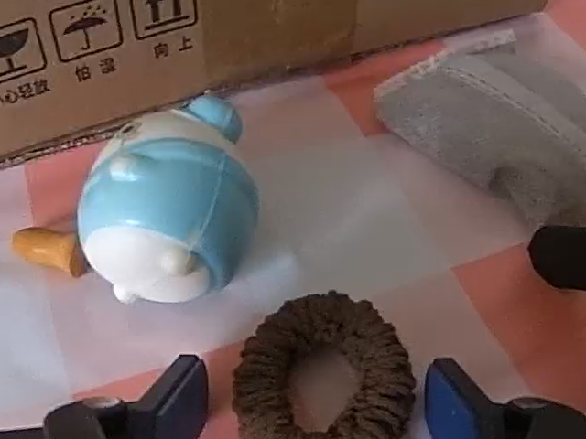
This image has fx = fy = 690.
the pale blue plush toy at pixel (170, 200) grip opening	4.4 cm
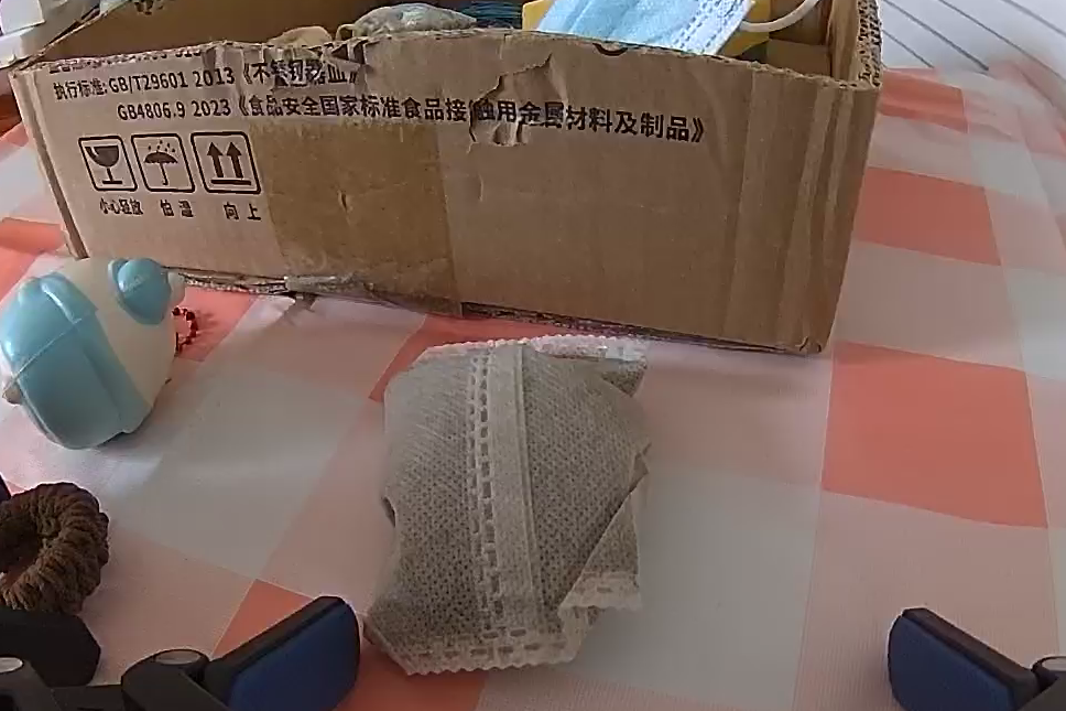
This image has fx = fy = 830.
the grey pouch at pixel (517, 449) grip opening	4.8 cm
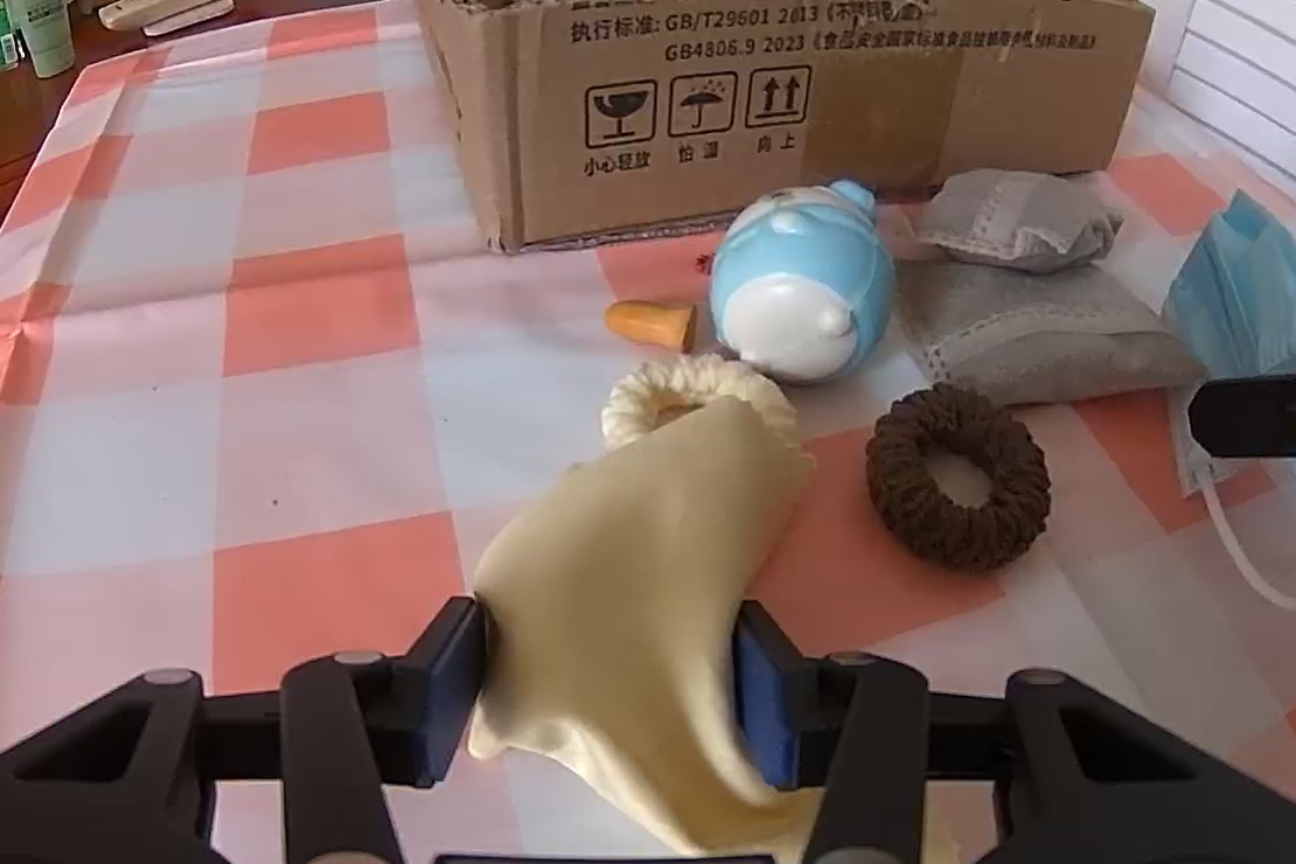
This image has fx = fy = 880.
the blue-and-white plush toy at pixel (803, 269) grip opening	4.3 cm
